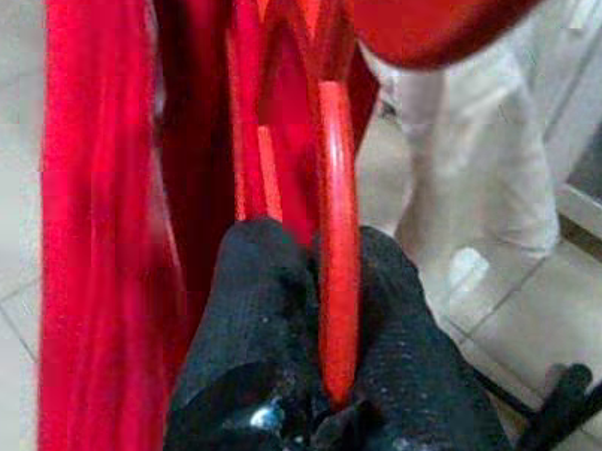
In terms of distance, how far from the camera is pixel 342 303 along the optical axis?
0.065 meters

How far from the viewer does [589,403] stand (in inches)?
27.80

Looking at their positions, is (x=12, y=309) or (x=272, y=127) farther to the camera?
(x=12, y=309)

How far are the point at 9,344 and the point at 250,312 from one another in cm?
92.2

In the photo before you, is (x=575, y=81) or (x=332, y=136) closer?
(x=332, y=136)

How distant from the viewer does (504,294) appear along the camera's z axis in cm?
103.0

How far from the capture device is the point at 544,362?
95.9 cm

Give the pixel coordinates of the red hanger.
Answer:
(336, 211)

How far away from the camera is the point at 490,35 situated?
2.06 inches

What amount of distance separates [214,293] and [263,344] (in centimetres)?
1.5

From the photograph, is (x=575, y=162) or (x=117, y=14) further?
(x=575, y=162)

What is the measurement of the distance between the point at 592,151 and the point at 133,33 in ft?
3.156

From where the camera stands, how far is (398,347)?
2.65 inches

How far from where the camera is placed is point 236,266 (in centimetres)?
7.8

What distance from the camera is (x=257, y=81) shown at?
149 mm

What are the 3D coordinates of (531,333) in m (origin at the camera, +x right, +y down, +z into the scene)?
(0.364, 0.171, 0.990)

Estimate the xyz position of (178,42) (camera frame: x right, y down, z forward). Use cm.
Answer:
(-3.7, -5.5, 17.4)
